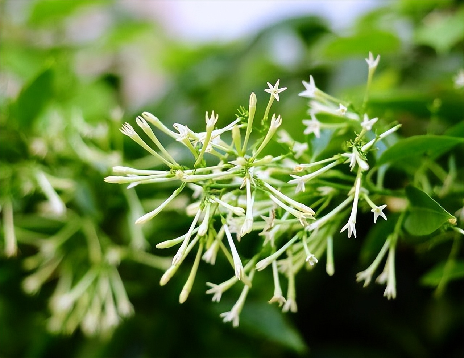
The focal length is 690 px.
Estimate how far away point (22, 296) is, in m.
0.396
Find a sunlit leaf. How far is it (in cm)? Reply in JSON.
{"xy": [424, 213], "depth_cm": 25.0}
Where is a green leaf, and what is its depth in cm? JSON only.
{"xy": [360, 45], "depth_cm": 39.5}
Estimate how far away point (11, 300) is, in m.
0.395
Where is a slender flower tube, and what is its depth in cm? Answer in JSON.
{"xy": [249, 122], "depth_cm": 22.6}
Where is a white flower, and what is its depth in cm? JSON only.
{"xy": [353, 211], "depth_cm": 22.7}
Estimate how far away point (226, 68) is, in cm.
48.6
